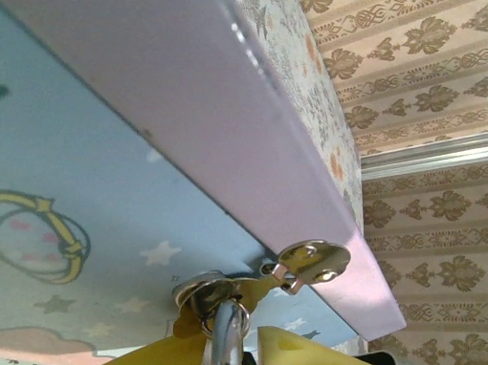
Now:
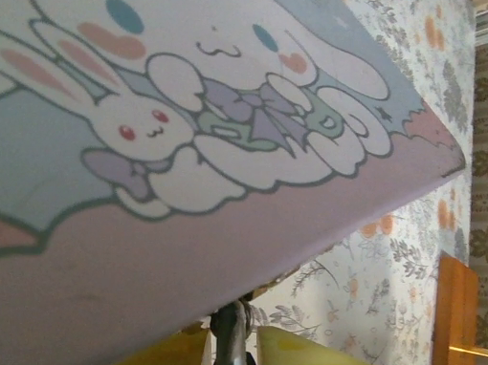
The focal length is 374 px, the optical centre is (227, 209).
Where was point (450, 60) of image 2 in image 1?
[347, 189]
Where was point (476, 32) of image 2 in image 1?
[361, 169]
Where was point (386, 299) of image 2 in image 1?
out of view
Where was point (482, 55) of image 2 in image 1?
[366, 188]
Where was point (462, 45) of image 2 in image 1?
[354, 178]
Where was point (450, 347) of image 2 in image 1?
out of view
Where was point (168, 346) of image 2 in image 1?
on the gripper
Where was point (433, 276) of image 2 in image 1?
out of view
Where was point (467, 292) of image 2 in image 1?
out of view
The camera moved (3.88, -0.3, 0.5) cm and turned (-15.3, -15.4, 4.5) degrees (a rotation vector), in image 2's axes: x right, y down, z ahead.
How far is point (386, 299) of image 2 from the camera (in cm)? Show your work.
Match in image 1: out of view, so can't triangulate
Depth by eye ≈ 36.3 cm
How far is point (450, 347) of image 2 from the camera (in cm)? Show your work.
Match in image 1: out of view, so can't triangulate
Depth by eye ≈ 44.4 cm
